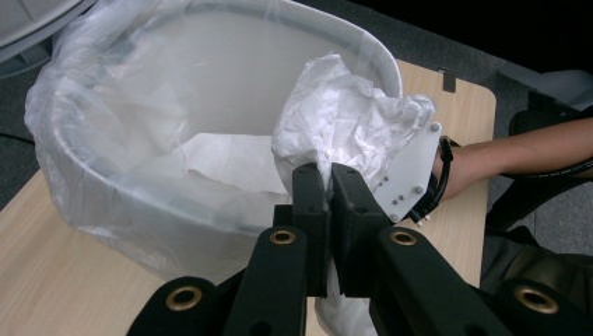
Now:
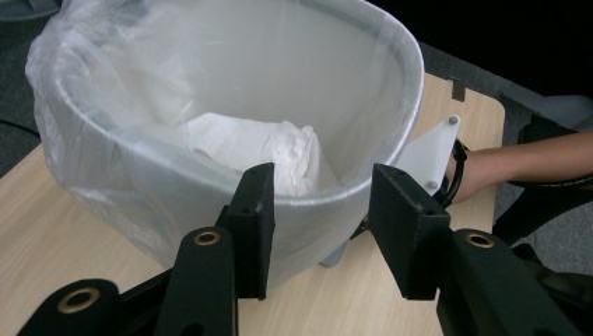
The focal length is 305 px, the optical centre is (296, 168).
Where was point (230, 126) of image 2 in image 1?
[223, 144]
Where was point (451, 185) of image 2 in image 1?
[438, 186]
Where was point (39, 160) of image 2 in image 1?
[44, 181]
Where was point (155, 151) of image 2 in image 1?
[152, 195]
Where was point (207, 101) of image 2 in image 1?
[200, 120]
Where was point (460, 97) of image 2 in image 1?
[451, 88]
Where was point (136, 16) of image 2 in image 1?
[123, 53]
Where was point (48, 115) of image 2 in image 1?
[50, 162]
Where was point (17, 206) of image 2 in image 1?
[27, 228]
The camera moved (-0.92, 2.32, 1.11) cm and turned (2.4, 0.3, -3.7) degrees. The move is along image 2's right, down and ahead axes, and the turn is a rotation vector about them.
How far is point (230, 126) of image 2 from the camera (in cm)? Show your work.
Match in image 1: (223, 144)
Lens distortion: small
Without the rotation = (223, 144) rotated by (-2.4, -0.3, 3.7) degrees = (223, 152)
Parallax in y = 152 - 126 = 26 px
Pixels from centre = 152 - 168 = -16 px
Depth = (focal length * move down - pixels from centre * move ahead) / parallax = (305 * 2.32 - (-16) * 1.11) / 26 = (707.6 - (-17.76)) / 26 = 725.36 / 26 = 27.9 cm
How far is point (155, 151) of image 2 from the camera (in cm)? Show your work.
Match in image 1: (152, 195)
Lens distortion: small
Without the rotation = (152, 195) rotated by (-2.4, -0.3, 3.7) degrees = (148, 199)
Parallax in y = 199 - 151 = 48 px
Pixels from centre = 199 - 168 = 31 px
Depth = (focal length * move down - pixels from centre * move ahead) / parallax = (305 * 2.32 - 31 * 1.11) / 48 = (707.6 - 34.41) / 48 = 673.19 / 48 = 14.0 cm
